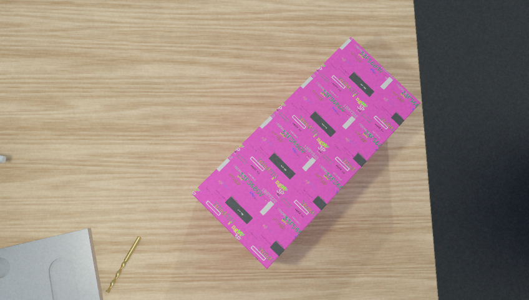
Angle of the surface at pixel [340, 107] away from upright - 90 degrees
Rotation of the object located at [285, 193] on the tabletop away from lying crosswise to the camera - 46 degrees
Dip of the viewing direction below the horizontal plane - 79 degrees
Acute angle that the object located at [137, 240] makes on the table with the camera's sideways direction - 62 degrees
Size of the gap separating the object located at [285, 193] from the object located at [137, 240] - 8 centimeters
